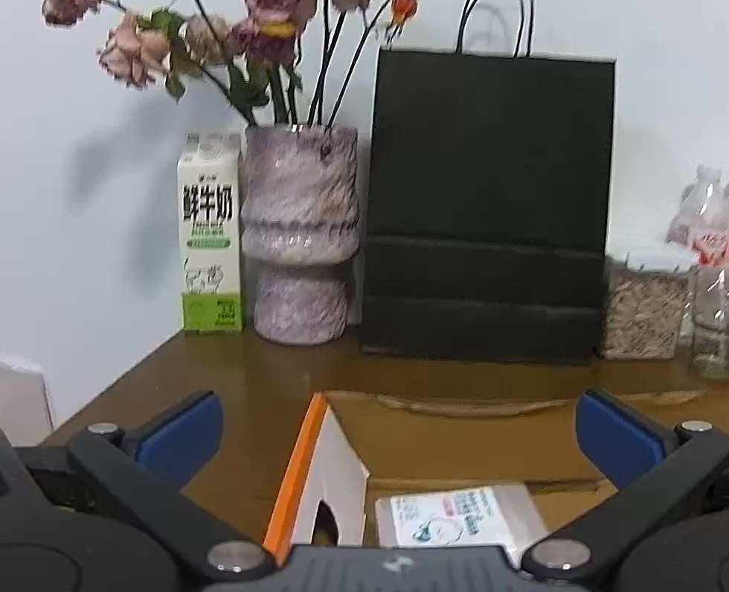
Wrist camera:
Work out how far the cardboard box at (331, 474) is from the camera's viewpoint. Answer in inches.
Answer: Around 11.9 inches.
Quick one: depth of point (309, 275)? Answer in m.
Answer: Its depth is about 0.600 meters.
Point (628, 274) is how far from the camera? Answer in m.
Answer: Point (628, 274) sits about 0.545 meters away.
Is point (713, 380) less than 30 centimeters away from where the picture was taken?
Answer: Nope.
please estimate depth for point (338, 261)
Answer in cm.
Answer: Roughly 59.5 centimeters.
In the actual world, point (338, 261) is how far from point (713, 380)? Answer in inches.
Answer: Looks like 17.0 inches.
